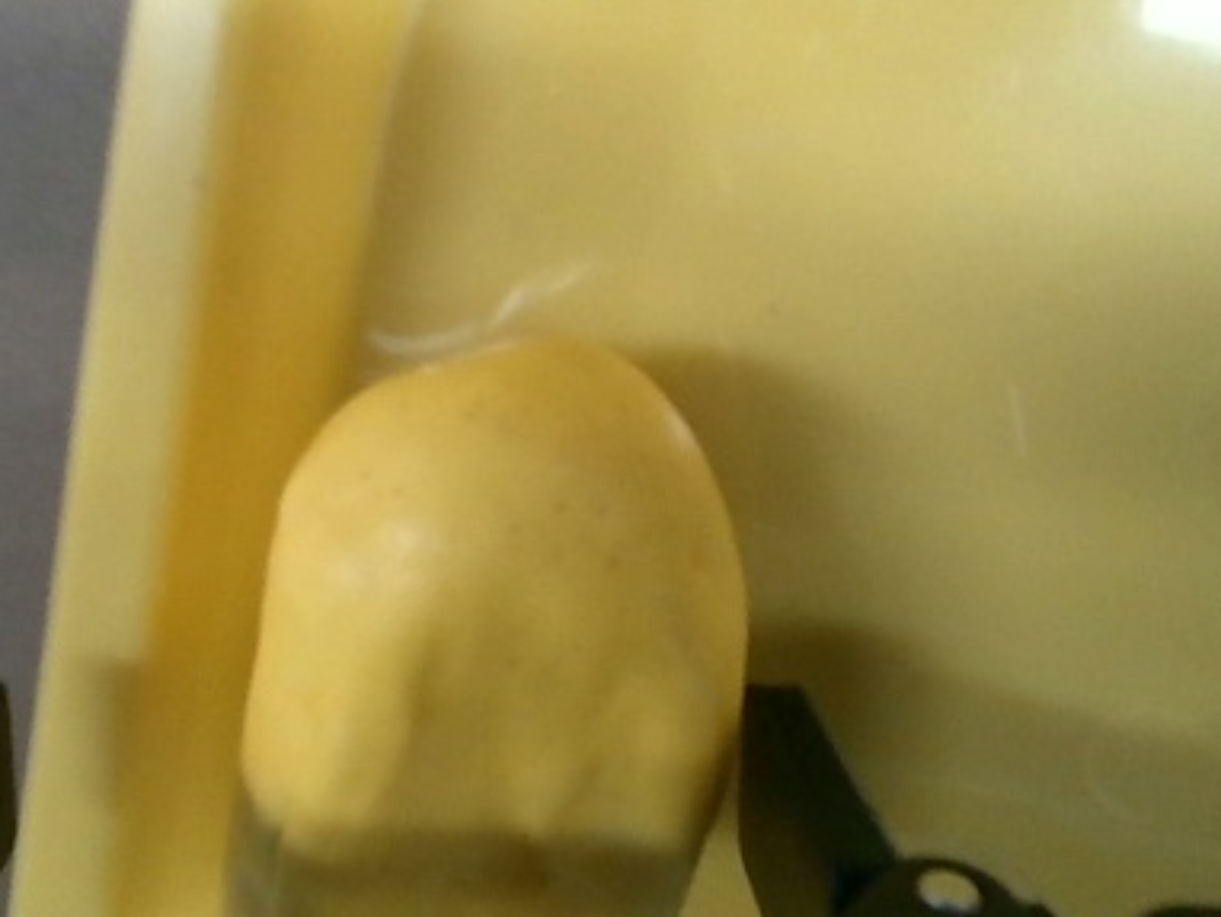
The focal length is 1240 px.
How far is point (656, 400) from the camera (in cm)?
14.3
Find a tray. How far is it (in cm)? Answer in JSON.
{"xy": [145, 321], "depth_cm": 16.1}
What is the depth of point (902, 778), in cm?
16.3
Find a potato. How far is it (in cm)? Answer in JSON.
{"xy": [497, 672], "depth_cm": 13.0}
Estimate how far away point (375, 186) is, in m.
0.172
